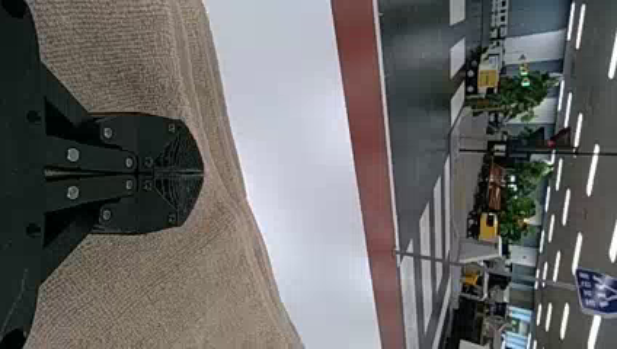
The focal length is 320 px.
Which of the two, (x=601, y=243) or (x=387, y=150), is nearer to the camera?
(x=387, y=150)

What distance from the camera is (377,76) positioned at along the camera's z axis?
2.77 metres

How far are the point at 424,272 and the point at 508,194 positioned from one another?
7.51 meters

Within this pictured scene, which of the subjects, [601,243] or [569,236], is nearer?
[601,243]

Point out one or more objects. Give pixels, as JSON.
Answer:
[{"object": "towel", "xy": [168, 290]}]

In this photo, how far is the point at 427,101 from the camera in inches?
176.47

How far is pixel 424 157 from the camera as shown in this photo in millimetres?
4498

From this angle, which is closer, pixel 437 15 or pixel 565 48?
pixel 437 15

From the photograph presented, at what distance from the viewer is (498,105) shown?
24.780ft

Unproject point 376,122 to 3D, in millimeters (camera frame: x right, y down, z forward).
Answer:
(599, -448, 2802)

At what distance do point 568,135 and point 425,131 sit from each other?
2830 millimetres

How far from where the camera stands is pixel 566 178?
9325mm

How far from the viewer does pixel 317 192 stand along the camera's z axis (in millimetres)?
380

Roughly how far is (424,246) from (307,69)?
193.90 inches

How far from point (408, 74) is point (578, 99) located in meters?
8.70

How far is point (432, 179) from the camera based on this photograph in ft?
16.70

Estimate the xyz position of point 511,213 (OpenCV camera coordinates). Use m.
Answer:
(6.171, 1.213, 9.512)

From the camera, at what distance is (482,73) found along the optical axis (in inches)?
293.96
